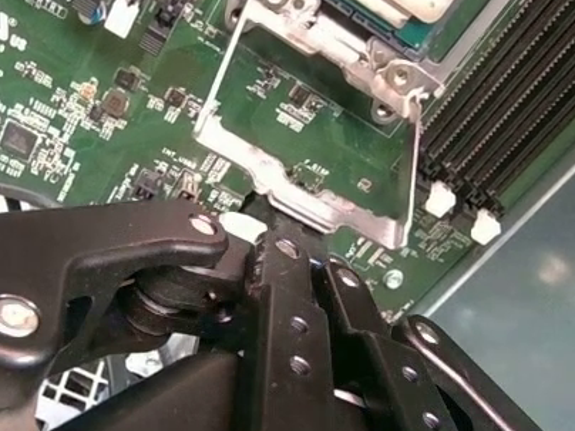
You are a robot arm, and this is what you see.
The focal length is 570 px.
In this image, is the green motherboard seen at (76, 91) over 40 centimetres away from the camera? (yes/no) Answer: no
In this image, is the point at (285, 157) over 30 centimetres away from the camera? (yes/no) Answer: no
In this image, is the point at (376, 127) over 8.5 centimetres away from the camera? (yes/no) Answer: yes
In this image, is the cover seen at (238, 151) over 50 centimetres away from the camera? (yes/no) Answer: no
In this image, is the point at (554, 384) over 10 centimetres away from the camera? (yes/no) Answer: yes
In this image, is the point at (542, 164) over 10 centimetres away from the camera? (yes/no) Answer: yes
